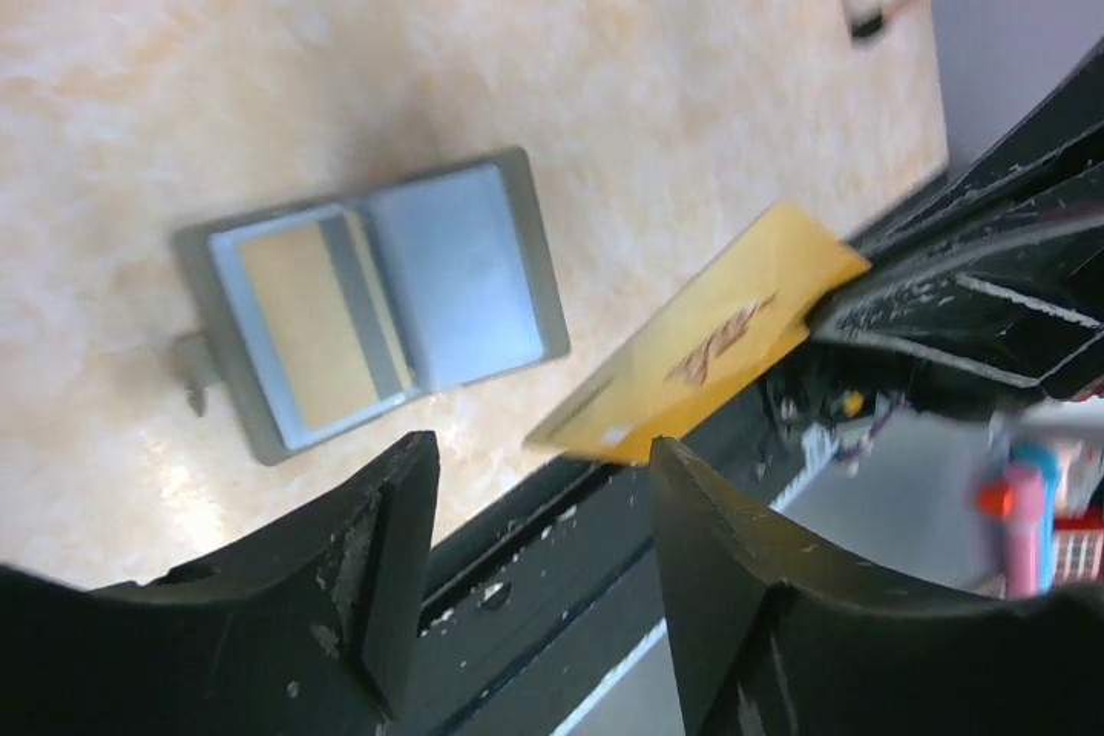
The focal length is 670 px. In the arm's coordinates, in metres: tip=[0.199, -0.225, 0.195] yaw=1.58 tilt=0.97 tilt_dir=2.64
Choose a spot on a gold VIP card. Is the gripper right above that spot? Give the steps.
Gold VIP card: at (729, 328)
Spot straight below the gripper: (305, 390)
Gap right in the image ~ 0.043 m
Gap up in the image ~ 0.028 m
Image right, in the arm's axes = (cos(yaw), sin(yaw)) = (cos(1.58), sin(1.58)) = (-0.009, 1.000)
Image up, in the arm's axes = (-sin(yaw), cos(yaw)) = (-1.000, -0.009)
Move = gap right * image right + gap up * image up = 0.043 * (-0.009, 1.000) + 0.028 * (-1.000, -0.009) = (-0.028, 0.043) m
Goal = tip + move = (0.199, -0.225) + (-0.028, 0.043) = (0.171, -0.182) m
Length of the move = sqrt((-0.028)**2 + 0.043**2) = 0.051 m
Lined up (within 0.02 m)? 0.051 >= 0.02, so no
